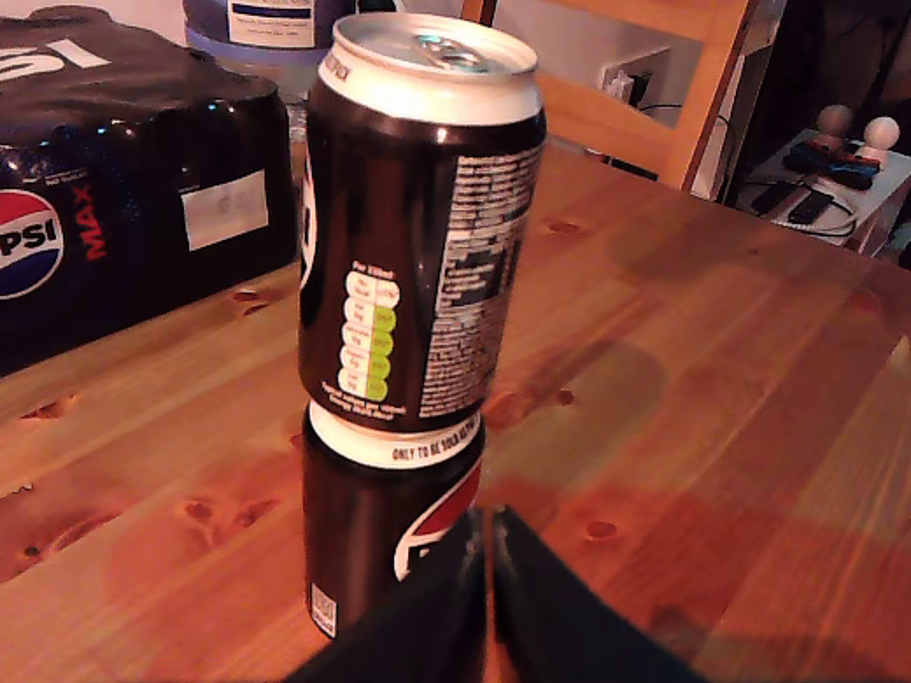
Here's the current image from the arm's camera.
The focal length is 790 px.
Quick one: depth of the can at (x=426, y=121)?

roughly 7.3 in

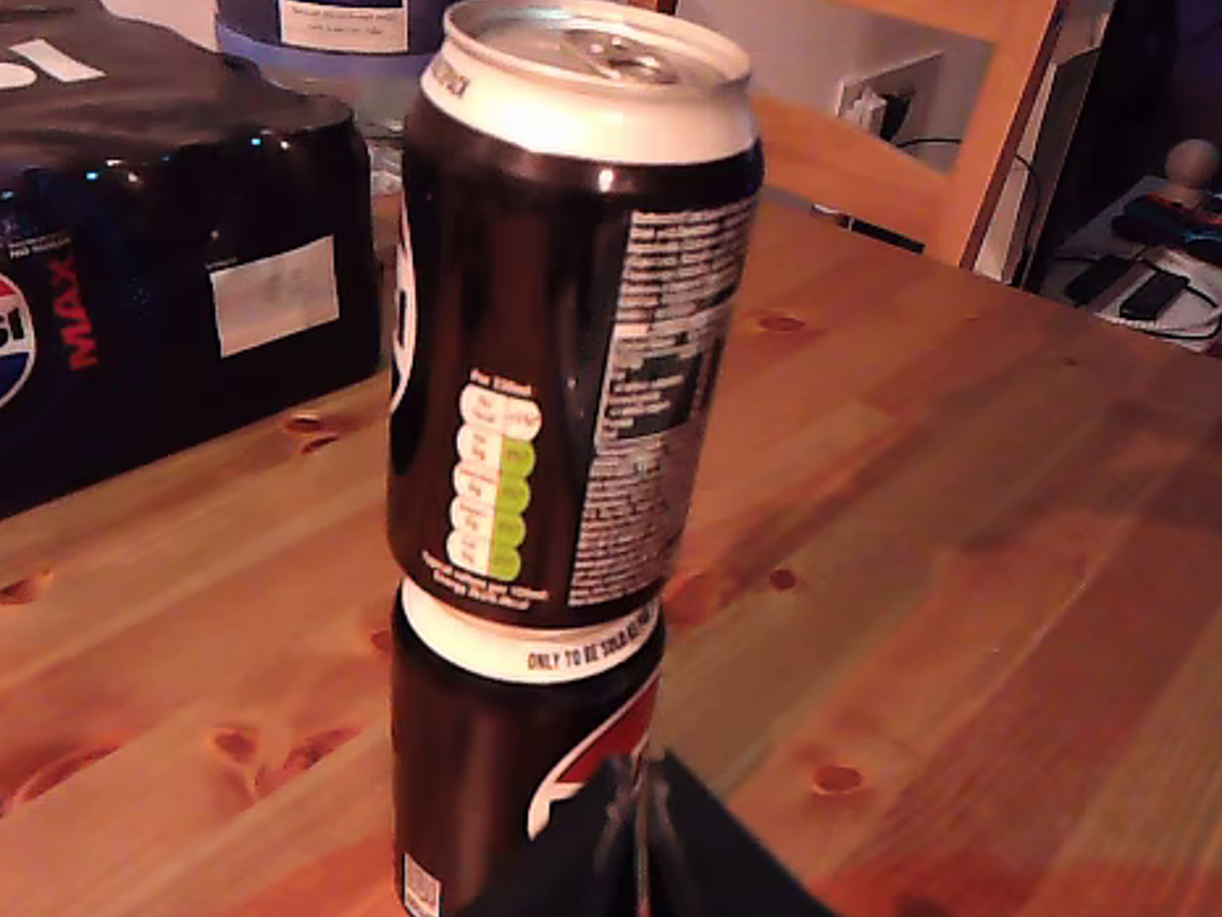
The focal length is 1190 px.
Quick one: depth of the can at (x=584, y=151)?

roughly 7.3 in

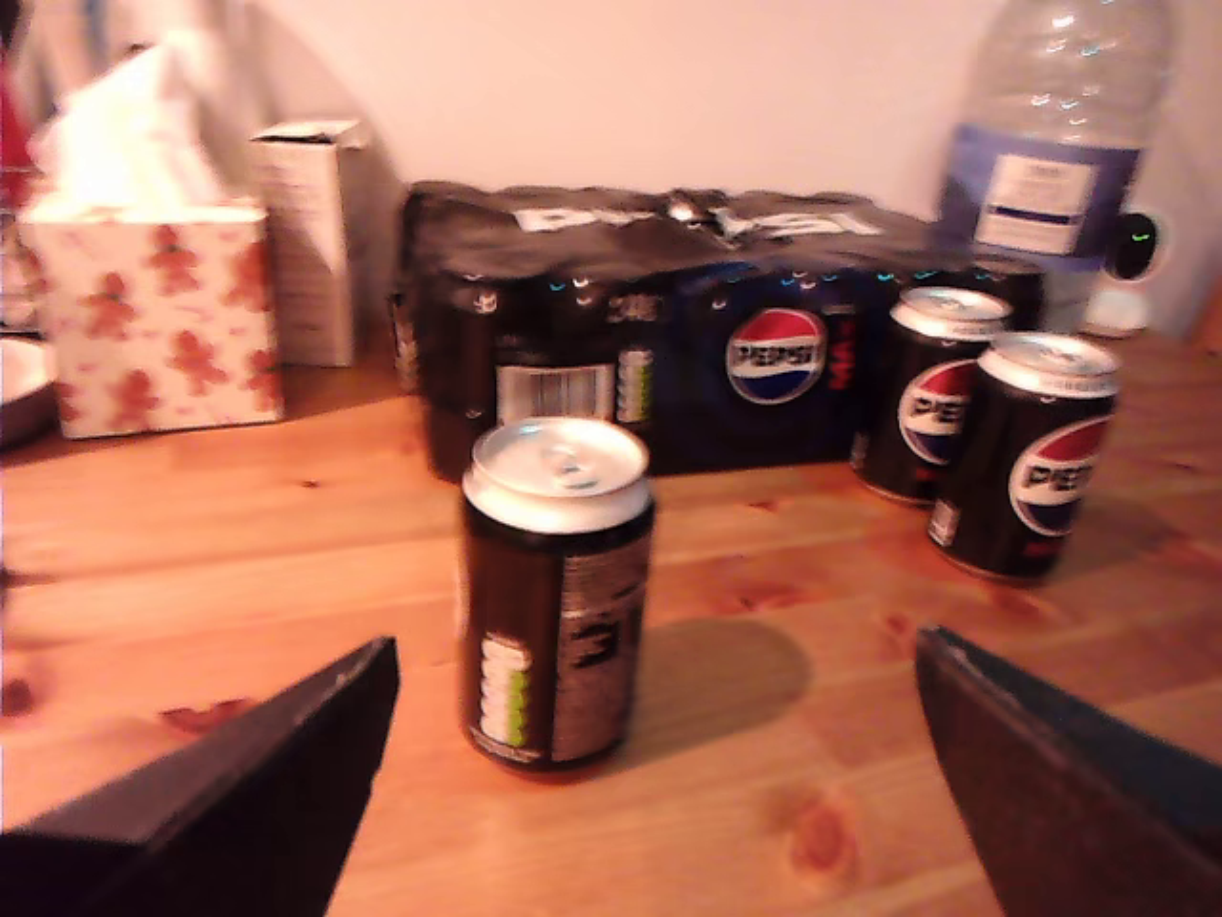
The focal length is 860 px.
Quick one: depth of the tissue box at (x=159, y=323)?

roughly 18.9 in

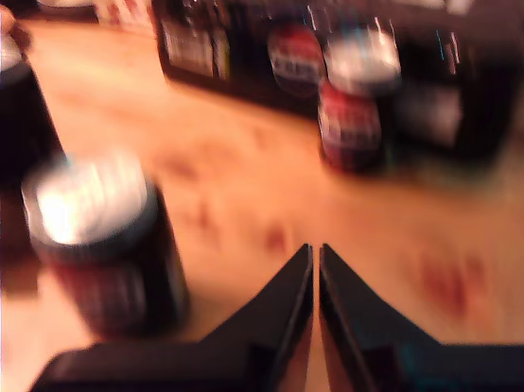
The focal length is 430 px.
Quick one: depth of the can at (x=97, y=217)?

roughly 7.7 in

